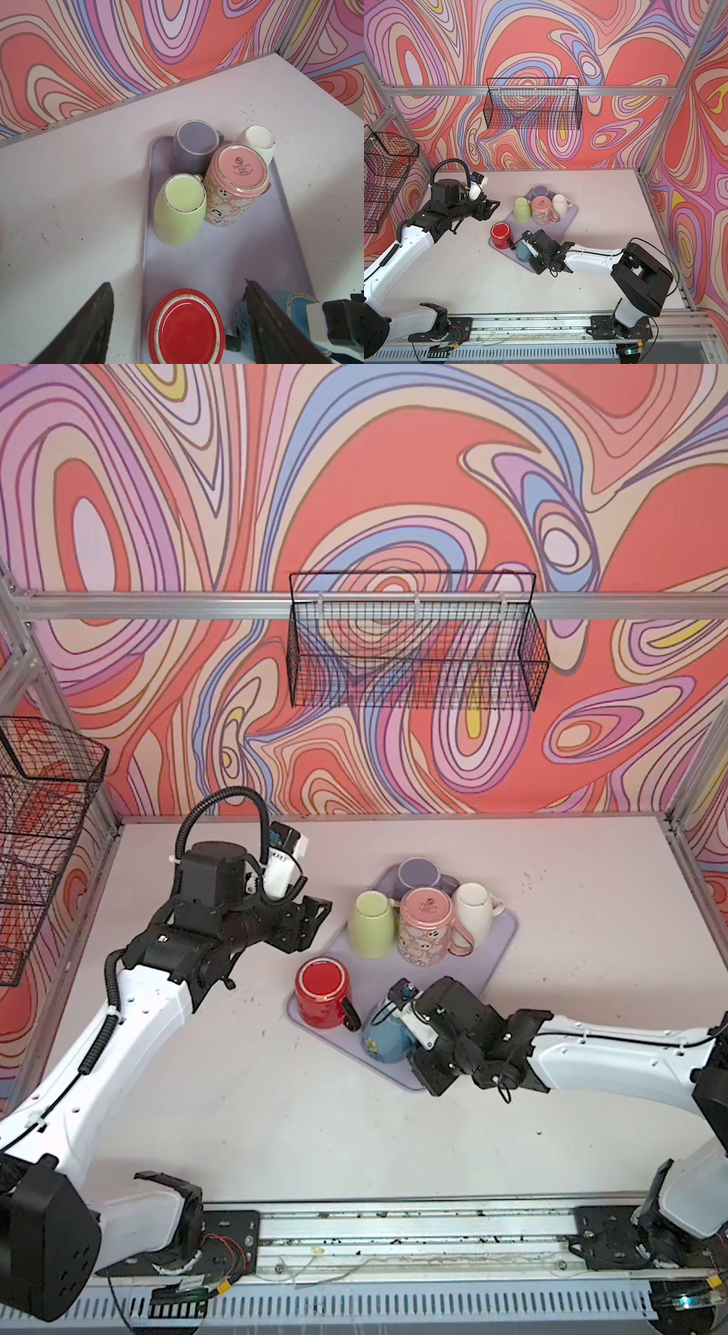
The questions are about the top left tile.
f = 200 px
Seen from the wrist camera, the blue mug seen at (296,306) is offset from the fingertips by 13.3 cm to the right.
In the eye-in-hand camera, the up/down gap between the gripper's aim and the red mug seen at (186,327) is 14.3 cm down.
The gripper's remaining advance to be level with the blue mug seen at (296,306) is 8.1 cm.
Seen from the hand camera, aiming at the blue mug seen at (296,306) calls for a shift down.
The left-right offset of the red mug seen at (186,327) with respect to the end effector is 0.9 cm to the right.
